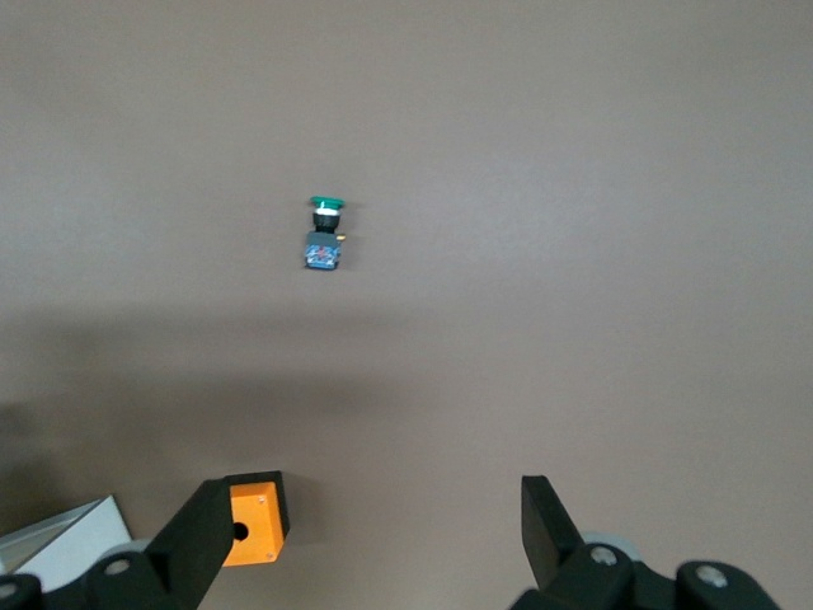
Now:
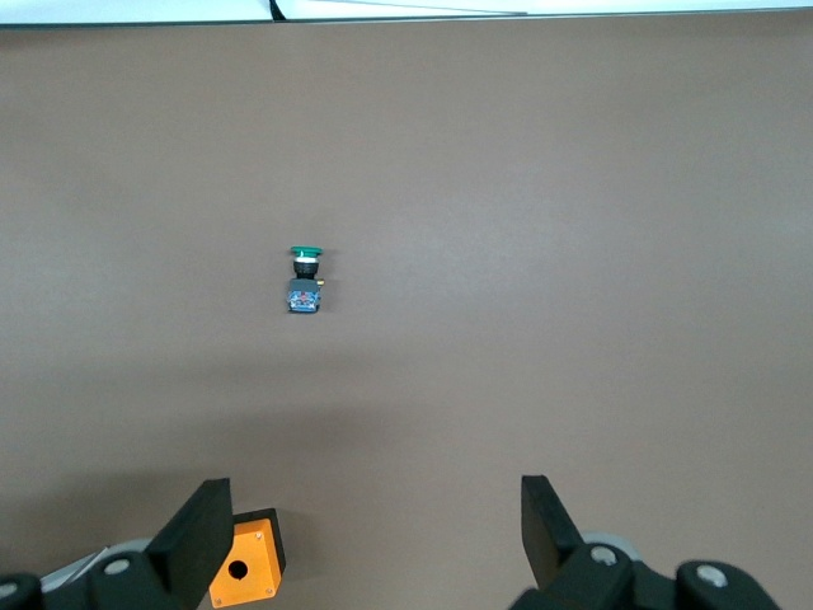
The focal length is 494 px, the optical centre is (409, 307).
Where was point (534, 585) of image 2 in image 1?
on the gripper
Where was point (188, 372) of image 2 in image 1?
[198, 325]
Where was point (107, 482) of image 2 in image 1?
[112, 430]
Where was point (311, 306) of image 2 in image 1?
[330, 263]
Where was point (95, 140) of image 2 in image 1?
[108, 68]
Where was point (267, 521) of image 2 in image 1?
[271, 484]
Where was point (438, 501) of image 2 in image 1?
[452, 478]
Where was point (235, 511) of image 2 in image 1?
[240, 471]
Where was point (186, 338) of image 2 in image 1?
[196, 288]
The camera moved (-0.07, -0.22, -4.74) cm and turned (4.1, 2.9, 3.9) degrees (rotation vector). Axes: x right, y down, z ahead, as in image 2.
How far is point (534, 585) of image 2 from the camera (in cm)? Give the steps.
In image 1: it moves with the camera, so can't triangulate
Estimated depth: about 63.4 cm
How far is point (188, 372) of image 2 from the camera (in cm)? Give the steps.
In image 1: (198, 325)
Lens distortion: small
Corrected for the turn = (198, 325) rotated by (-4.1, -2.9, -3.9) degrees = (169, 377)
Disparity in x = 169 - 188 = -19 px
Pixels from centre = 169 - 409 = -240 px
Depth = (focal length * move right - pixels from centre * move ahead) / disparity = (494 * (-0.07) - (-240) * (-4.74)) / (-19) = (-34.58 - 1137.6) / (-19) = -1172.18 / (-19) = 61.7 cm
